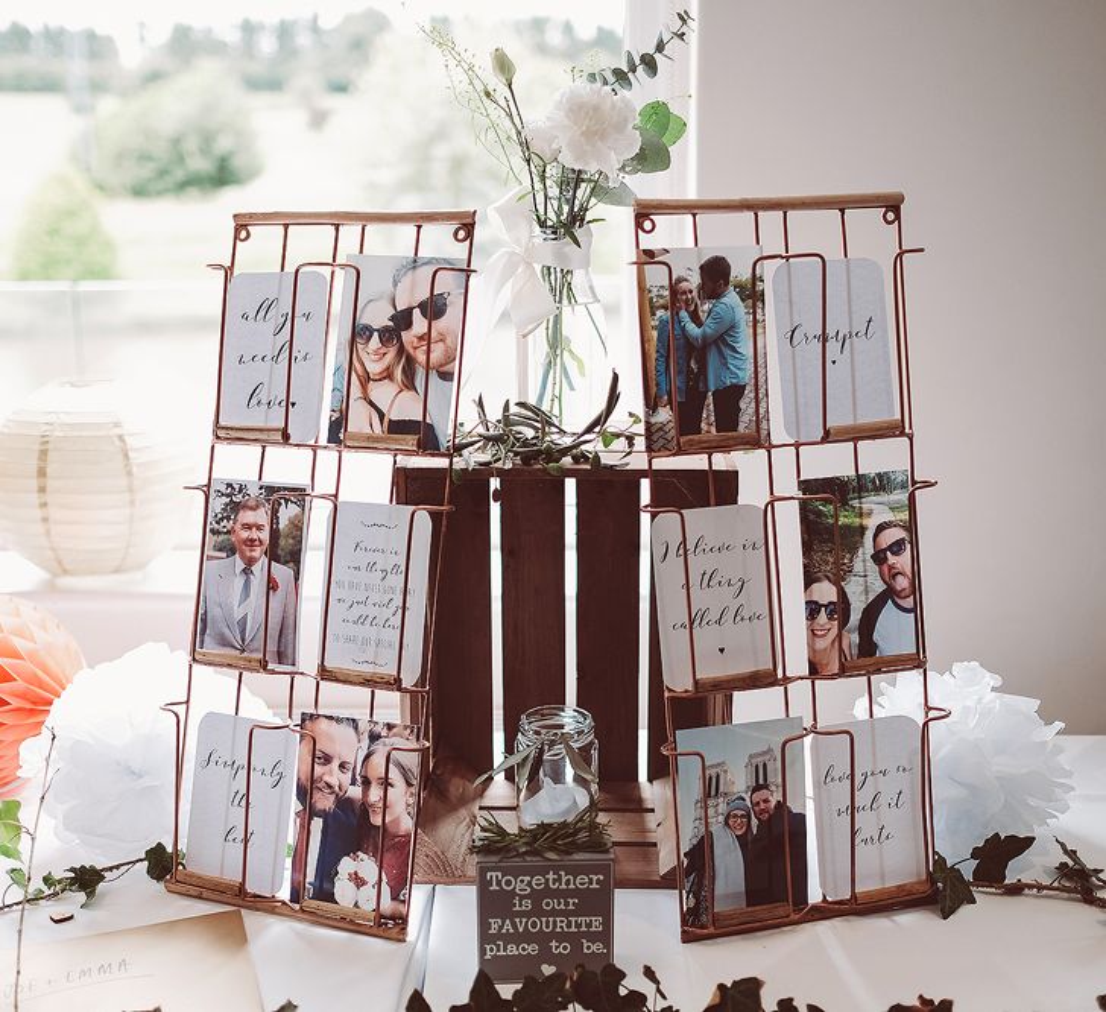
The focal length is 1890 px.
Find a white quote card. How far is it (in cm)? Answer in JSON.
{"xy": [711, 593], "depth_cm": 139.8}
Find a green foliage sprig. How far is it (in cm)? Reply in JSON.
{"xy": [543, 438], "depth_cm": 154.2}
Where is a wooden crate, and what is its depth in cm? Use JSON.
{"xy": [546, 646], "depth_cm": 158.4}
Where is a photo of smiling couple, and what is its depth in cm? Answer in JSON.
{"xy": [356, 813], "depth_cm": 142.5}
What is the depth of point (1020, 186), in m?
1.880
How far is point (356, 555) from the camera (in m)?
1.419
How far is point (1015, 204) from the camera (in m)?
1.883
